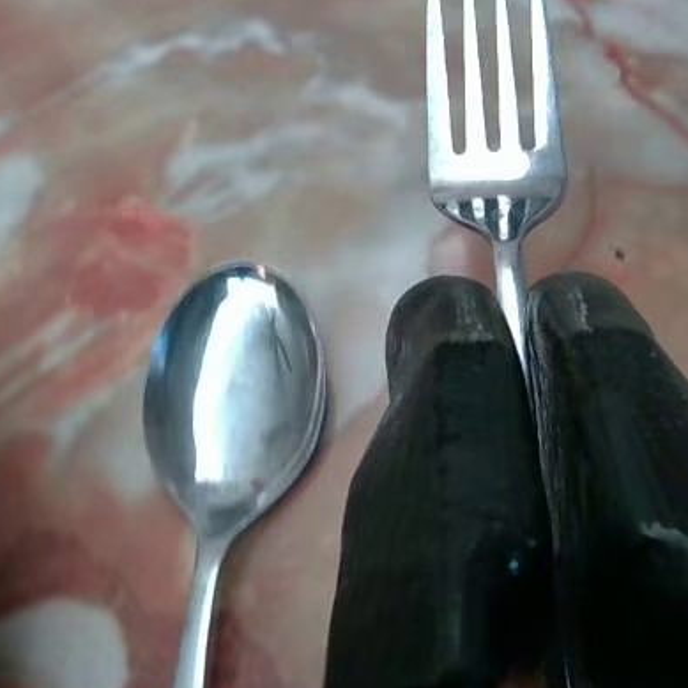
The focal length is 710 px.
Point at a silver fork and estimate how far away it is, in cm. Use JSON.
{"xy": [501, 191], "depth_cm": 12.6}
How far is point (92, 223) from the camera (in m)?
0.21
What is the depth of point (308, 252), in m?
0.20
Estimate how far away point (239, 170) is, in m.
0.23
